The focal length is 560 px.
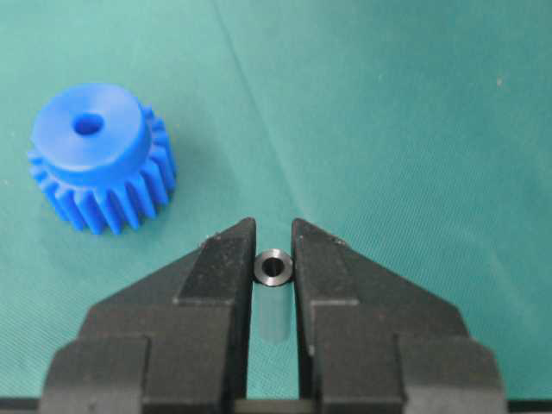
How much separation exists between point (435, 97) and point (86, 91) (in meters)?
0.186

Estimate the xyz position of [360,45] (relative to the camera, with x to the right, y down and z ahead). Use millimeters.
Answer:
(53, -101, 334)

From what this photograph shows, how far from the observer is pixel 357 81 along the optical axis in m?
0.320

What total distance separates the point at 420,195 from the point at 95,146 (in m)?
0.157

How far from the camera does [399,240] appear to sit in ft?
0.879

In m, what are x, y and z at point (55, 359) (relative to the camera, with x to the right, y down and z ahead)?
(-0.031, 0.021, 0.080)

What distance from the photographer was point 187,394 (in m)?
0.078

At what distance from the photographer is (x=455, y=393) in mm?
78

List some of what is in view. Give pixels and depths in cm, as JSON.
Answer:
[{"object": "gear", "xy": [100, 156], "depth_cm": 24.1}, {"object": "shaft", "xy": [273, 268], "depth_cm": 14.5}]

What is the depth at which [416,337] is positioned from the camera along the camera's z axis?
85 millimetres

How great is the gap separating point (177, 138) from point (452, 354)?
24.1cm

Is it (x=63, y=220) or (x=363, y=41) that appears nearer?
(x=63, y=220)

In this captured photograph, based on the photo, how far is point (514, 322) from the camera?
0.246 metres

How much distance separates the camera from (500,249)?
26.5 cm

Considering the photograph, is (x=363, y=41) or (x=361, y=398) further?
(x=363, y=41)

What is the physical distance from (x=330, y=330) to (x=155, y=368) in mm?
28

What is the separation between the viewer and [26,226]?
10.79 inches

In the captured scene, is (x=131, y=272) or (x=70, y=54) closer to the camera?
(x=131, y=272)
